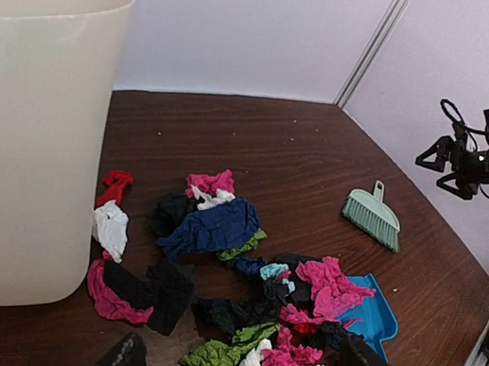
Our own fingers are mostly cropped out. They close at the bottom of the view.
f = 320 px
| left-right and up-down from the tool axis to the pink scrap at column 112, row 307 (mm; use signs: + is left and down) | (125, 133) |
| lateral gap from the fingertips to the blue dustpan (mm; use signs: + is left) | -187 |
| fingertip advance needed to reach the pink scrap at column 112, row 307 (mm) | 140 |
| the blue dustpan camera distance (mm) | 375 |
